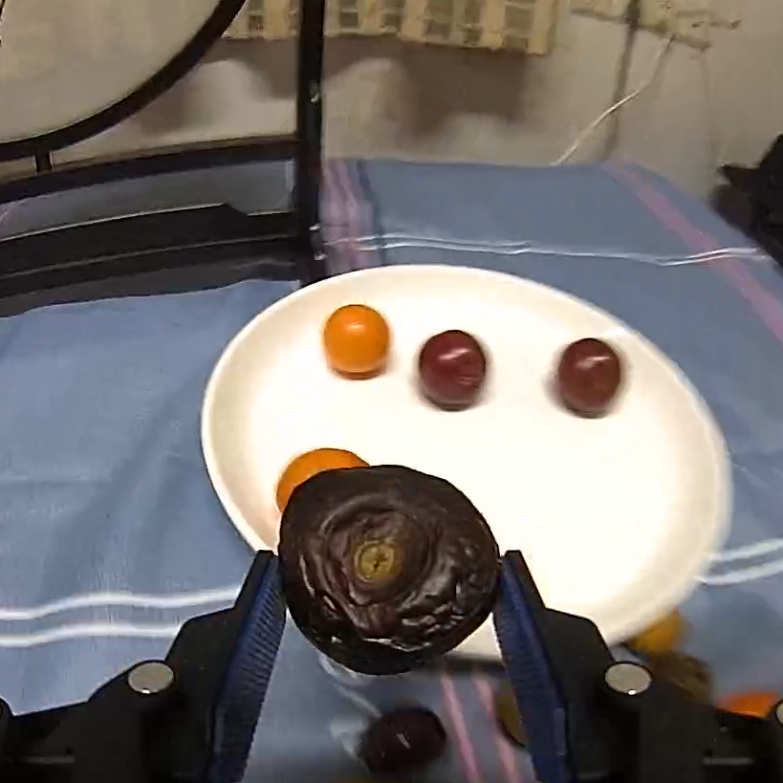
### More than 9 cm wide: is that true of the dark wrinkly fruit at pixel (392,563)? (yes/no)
No

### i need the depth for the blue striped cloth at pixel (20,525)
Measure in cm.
23.7

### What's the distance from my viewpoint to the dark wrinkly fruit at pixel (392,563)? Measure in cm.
10.7

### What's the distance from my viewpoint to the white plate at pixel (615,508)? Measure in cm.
27.1

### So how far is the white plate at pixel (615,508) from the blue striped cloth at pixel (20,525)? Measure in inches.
11.3

